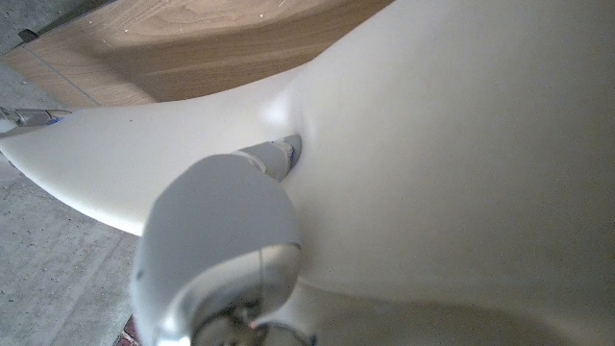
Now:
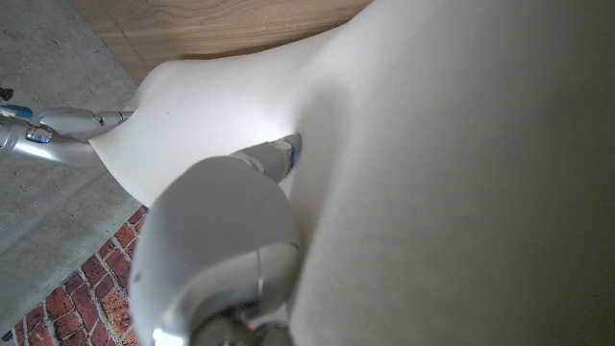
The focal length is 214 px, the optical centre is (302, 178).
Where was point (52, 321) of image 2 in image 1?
out of view
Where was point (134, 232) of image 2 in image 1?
hidden
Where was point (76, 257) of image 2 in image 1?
[115, 322]
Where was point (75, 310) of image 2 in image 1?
out of view
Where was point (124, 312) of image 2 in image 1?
out of view
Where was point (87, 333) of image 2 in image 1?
out of view
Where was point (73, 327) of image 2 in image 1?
out of view
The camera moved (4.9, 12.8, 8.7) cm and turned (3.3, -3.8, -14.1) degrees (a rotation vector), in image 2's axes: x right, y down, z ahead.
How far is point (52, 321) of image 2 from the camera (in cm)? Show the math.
In image 1: out of view, so can't triangulate
Depth ≈ 73.2 cm
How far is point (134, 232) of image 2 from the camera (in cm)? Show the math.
In image 1: hidden, so can't triangulate
Depth ≈ 87.0 cm
